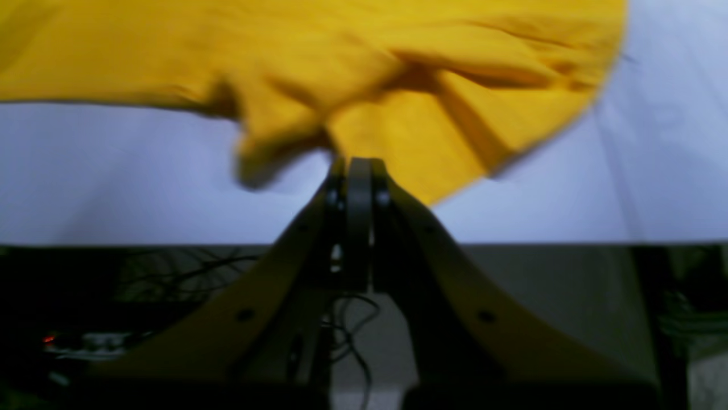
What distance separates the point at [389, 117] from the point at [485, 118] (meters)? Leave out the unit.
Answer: 0.059
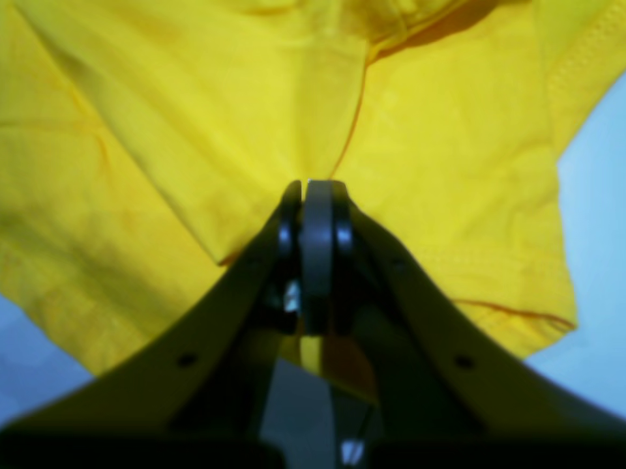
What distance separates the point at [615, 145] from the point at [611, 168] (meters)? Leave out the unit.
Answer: 0.011
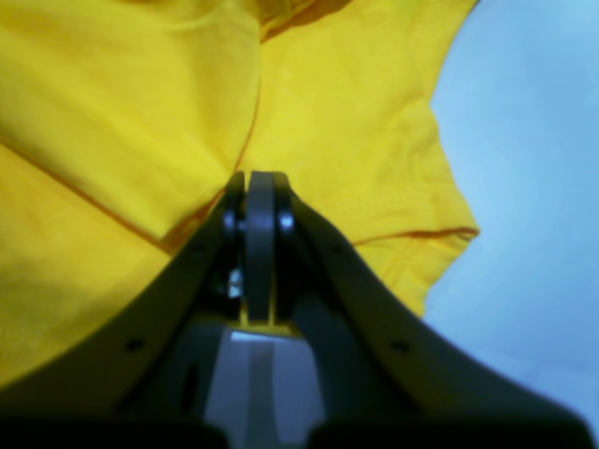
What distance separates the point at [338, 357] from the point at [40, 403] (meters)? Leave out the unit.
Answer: 0.052
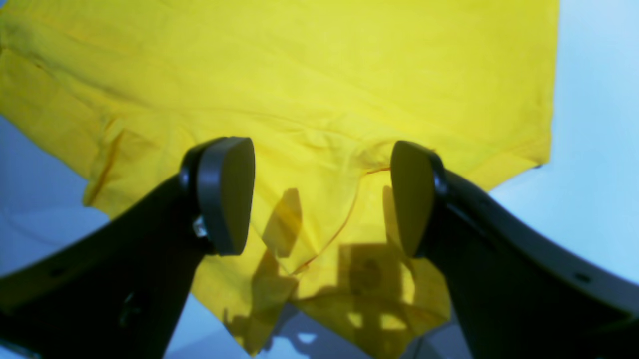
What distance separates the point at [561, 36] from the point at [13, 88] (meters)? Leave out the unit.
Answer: 0.522
